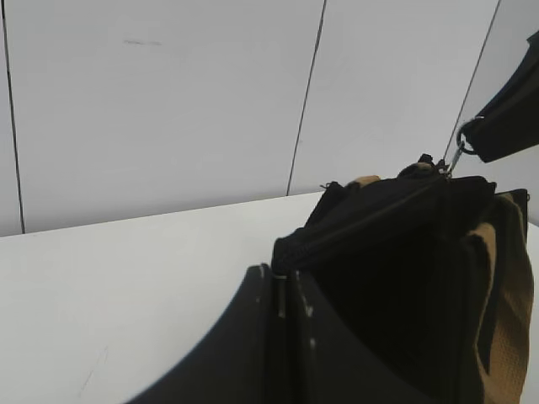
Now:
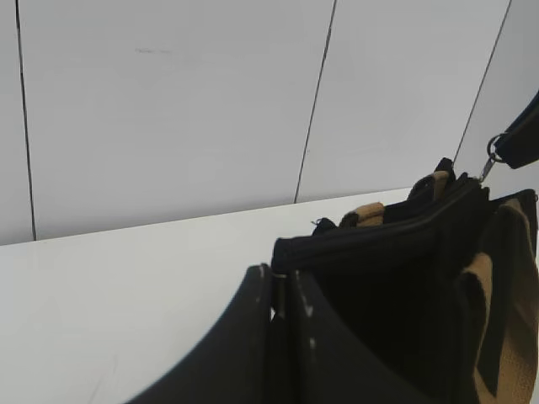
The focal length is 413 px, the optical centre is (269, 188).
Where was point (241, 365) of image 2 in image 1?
on the gripper
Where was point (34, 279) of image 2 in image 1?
[23, 273]
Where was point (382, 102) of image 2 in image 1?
[374, 93]
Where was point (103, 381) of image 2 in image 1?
[92, 374]
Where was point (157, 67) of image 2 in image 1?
[146, 58]
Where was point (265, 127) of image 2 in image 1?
[257, 119]
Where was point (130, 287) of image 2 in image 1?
[121, 280]
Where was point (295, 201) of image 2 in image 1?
[287, 193]
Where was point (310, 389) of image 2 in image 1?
on the gripper
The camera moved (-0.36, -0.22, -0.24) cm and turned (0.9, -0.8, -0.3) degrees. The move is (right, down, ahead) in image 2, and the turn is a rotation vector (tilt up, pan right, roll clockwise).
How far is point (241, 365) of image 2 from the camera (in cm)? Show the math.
Match in image 1: it moves with the camera, so can't triangulate
Depth ≈ 7.1 cm
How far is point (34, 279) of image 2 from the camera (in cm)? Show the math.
Match in image 1: (23, 273)
Lens distortion: small
With the camera's turn undone = (23, 273) rotated by (-0.9, 0.8, 0.3) degrees = (29, 278)
Shift in x = 29 - 34 = -5 px, too small to triangulate
Depth ≈ 41.6 cm
